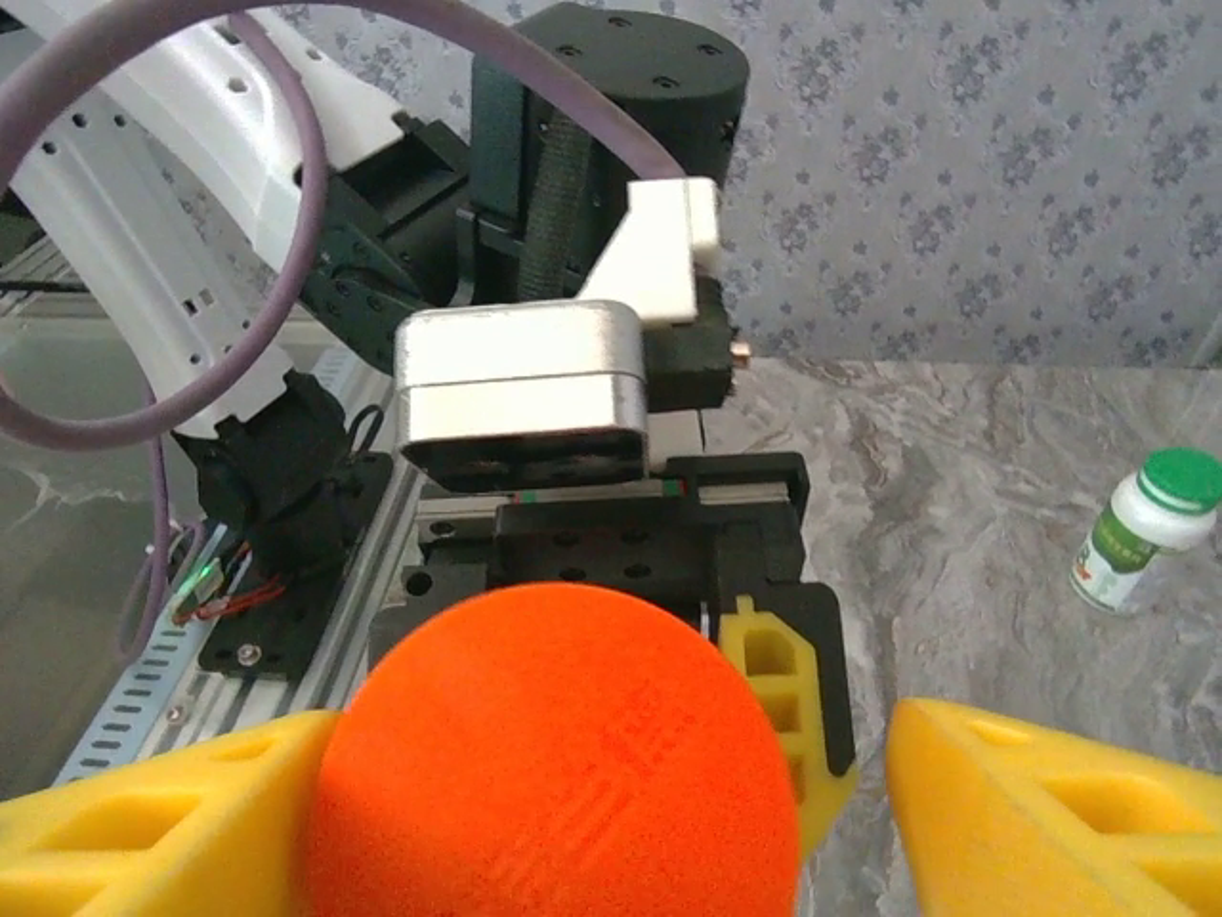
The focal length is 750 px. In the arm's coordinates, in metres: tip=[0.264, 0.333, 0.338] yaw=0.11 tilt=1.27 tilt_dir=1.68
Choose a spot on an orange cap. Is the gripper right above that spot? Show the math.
Orange cap: pixel (554, 753)
Spot straight below the gripper: (622, 741)
Error right in the picture ≈ -0.007 m
Error up in the picture ≈ -0.009 m
Picture right, in the arm's axes = (cos(yaw), sin(yaw)) = (cos(0.11), sin(0.11)) = (0.994, 0.110)
Picture up, in the arm's axes = (-sin(yaw), cos(yaw)) = (-0.110, 0.994)
Move = error right × picture right + error up × picture up = -0.007 × (0.994, 0.110) + (-0.009) × (-0.110, 0.994) = (-0.006, -0.010) m
New position = tip + move = (0.264, 0.333) + (-0.006, -0.010) = (0.258, 0.323) m
Length of the move = √((-0.006)² + (-0.010)²) = 0.012 m
Lined up (within 0.02 m)? 0.012 < 0.02, so yes
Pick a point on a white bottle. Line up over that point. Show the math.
White bottle: pixel (1159, 511)
Spot straight below the gripper: (622, 741)
Error right in the picture ≈ 0.305 m
Error up in the picture ≈ 0.238 m
Picture right, in the arm's axes = (cos(yaw), sin(yaw)) = (cos(0.11), sin(0.11)) = (0.994, 0.110)
Picture up, in the arm's axes = (-sin(yaw), cos(yaw)) = (-0.110, 0.994)
Move = error right × picture right + error up × picture up = 0.305 × (0.994, 0.110) + 0.238 × (-0.110, 0.994) = (0.277, 0.270) m
New position = tip + move = (0.264, 0.333) + (0.277, 0.270) = (0.541, 0.603) m
Length of the move = √(0.277² + 0.270²) = 0.387 m
Already lined up (within 0.02 m)? 0.387 ≥ 0.02, so no
